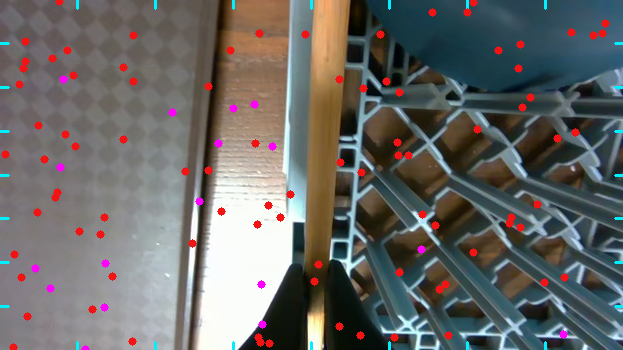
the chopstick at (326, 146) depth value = 80 millimeters.
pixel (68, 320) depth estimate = 252 millimeters.
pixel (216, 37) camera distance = 206 millimeters.
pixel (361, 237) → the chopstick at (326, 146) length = 164 millimeters.
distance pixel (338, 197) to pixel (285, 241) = 54 millimeters.
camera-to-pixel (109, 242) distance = 237 millimeters.
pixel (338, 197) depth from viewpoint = 225 millimeters.
